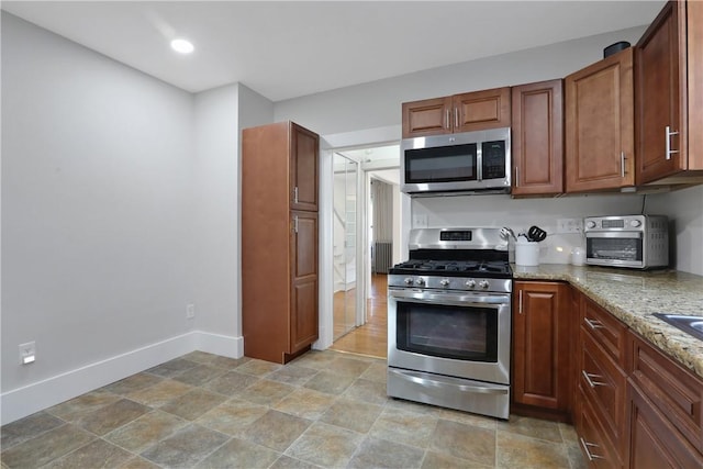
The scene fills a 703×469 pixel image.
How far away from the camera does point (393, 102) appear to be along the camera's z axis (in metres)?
3.06

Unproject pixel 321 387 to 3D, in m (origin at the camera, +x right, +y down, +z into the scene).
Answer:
(-0.23, 1.18, 2.55)

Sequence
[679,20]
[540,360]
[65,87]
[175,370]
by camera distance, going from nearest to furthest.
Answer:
[679,20] < [540,360] < [65,87] < [175,370]

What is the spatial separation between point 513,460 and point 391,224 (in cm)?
697

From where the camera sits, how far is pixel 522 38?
2467mm

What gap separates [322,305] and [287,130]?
5.70 ft

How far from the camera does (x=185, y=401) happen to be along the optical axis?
2.33 metres

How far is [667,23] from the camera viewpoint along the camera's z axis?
4.88ft

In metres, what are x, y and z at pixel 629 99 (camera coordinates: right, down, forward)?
(1.58, -0.77, 1.88)

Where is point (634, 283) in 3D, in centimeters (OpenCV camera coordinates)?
(140, 24, 163)

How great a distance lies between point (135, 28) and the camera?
229cm

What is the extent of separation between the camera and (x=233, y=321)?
3166 mm

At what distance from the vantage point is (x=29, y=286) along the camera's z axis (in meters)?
2.18

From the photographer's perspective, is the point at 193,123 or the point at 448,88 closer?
the point at 448,88

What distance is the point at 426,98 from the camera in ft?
9.64

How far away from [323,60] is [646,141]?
2274 mm

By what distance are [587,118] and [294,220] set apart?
7.53 feet

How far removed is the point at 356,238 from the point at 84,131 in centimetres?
270

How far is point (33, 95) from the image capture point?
2205mm

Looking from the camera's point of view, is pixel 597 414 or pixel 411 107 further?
pixel 411 107

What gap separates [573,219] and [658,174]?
0.92 metres

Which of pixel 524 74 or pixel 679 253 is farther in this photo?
pixel 524 74

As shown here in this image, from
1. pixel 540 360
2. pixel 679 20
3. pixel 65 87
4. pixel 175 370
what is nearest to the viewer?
pixel 679 20
